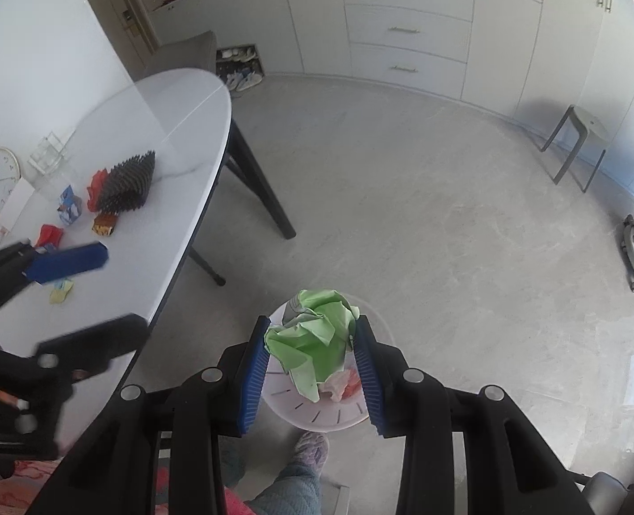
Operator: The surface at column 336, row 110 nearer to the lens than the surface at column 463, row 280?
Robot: No.
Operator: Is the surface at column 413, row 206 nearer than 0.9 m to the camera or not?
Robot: No.
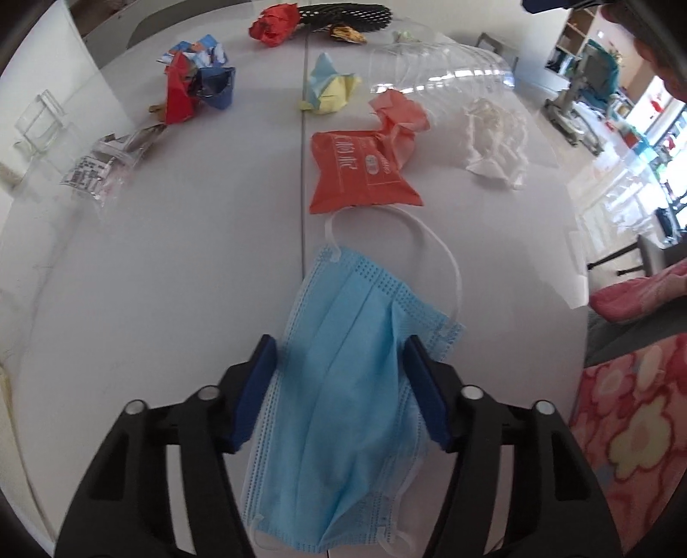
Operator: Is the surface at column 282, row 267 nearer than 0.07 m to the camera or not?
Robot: No.
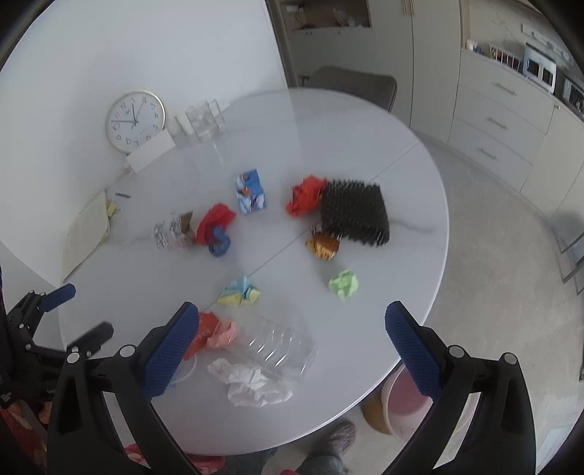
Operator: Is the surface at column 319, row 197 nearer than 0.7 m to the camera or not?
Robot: Yes.
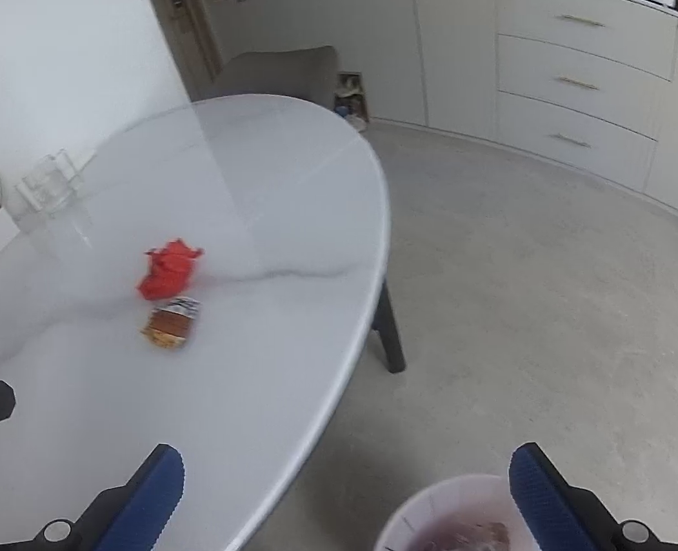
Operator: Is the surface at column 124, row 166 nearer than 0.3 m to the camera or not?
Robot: No.
